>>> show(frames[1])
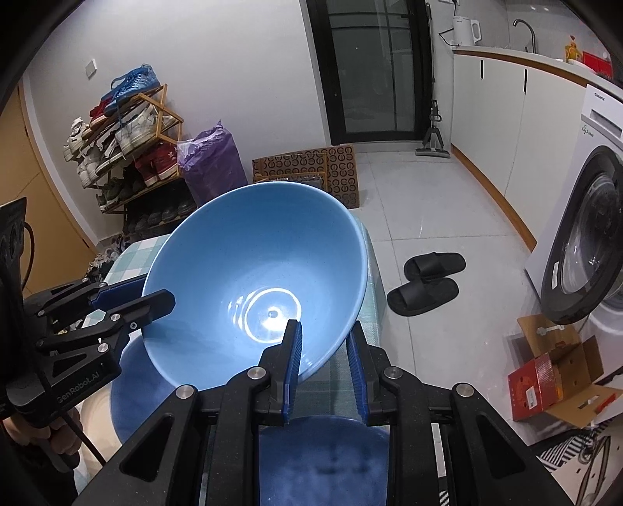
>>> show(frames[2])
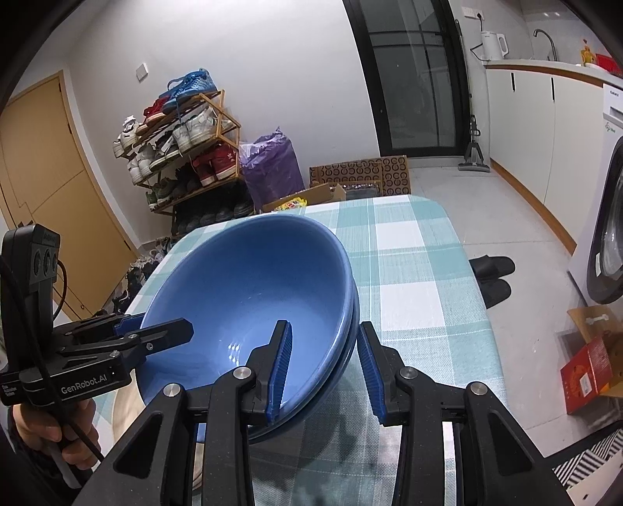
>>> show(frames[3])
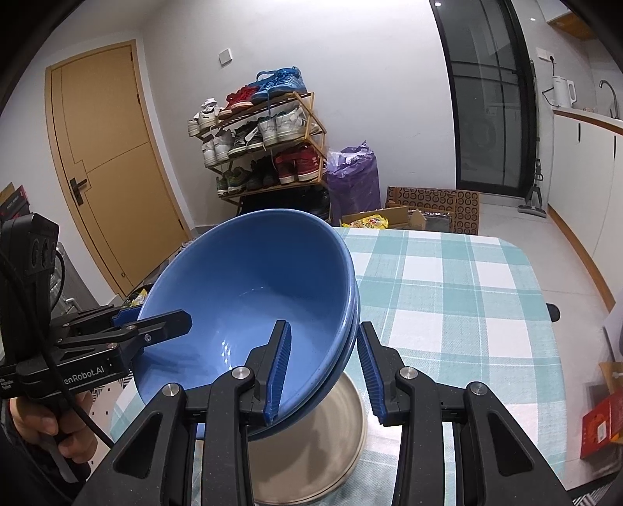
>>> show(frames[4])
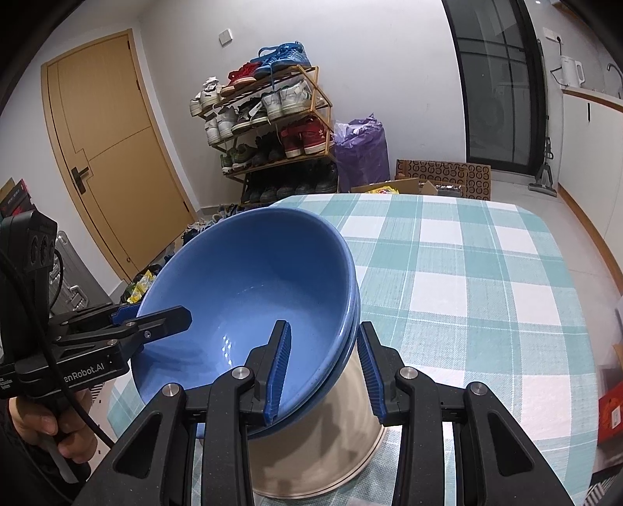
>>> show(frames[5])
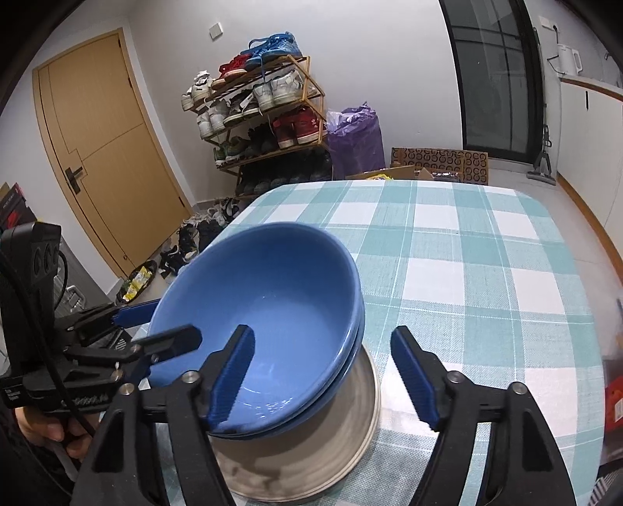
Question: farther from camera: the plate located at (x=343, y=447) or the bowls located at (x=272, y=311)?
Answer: the bowls

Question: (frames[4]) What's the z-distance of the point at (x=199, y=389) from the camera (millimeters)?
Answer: 71 millimeters

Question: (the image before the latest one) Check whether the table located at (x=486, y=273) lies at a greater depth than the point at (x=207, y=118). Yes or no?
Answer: no

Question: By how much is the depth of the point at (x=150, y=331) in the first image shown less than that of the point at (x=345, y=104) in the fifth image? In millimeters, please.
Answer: 829 millimeters

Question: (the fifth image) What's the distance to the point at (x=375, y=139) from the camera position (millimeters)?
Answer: 916 millimeters

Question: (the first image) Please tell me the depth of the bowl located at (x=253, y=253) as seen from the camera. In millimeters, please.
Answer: 219 millimeters

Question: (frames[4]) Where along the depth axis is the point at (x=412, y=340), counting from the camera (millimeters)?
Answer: 252 millimeters

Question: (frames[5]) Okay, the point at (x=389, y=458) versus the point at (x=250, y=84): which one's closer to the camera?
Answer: the point at (x=389, y=458)

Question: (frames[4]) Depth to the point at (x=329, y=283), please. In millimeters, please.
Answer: 166 millimeters

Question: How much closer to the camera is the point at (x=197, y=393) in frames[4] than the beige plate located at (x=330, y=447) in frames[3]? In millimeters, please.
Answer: 135 millimeters

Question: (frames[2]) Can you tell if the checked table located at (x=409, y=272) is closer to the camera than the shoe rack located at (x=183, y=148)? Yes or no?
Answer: yes

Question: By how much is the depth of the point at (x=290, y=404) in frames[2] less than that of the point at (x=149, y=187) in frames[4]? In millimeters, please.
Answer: 1420 millimeters

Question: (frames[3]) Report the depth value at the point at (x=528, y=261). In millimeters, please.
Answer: 372 millimeters

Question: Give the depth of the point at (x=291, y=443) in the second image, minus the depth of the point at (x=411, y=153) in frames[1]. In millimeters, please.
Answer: -1370 millimeters

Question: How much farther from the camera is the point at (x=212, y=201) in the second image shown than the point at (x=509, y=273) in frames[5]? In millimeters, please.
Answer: 960 millimeters

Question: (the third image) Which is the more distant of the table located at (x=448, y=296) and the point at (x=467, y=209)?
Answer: the point at (x=467, y=209)

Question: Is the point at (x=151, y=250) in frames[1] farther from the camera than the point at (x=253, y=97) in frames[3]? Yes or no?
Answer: no

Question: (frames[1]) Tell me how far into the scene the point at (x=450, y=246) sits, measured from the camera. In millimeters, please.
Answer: 936 millimeters

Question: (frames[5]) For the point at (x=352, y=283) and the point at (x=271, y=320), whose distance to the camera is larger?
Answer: the point at (x=271, y=320)

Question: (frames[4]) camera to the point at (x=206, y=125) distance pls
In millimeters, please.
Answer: 1004 millimeters

